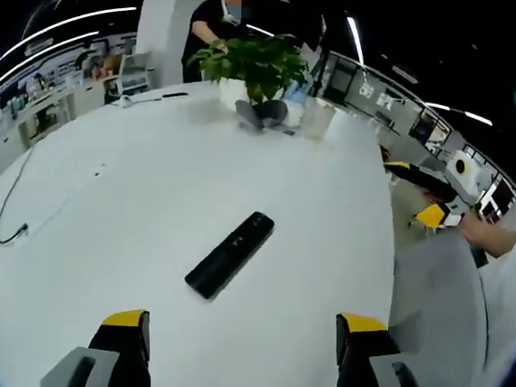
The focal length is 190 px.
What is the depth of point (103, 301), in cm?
17.3
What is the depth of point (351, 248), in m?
0.298
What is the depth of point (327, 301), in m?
0.229
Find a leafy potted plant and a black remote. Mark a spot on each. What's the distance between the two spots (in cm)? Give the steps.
Leafy potted plant: at (257, 67), depth ≈ 43.1 cm
Black remote: at (222, 262), depth ≈ 23.1 cm
Gap in the image plane ≈ 49.8 cm
Depth gap = 43.1 - 23.1 = 20.0 cm
Straight-line distance = sqrt(gap in the image plane^2 + depth gap^2) = sqrt(49.8^2 + 20.0^2) = 53.7 cm
